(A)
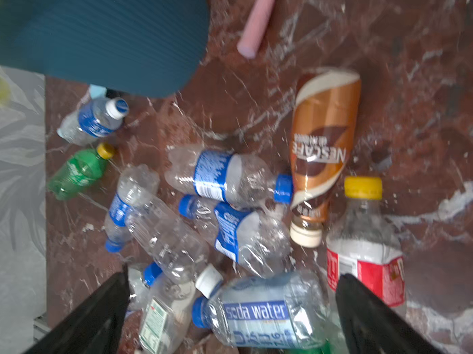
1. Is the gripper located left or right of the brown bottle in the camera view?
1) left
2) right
1
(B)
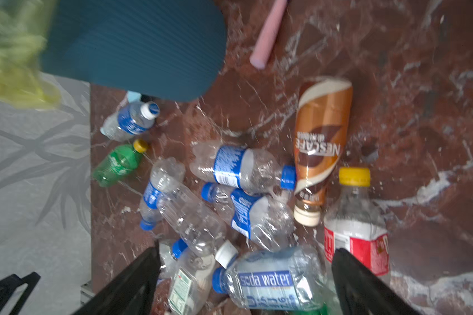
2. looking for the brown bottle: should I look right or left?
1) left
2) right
2
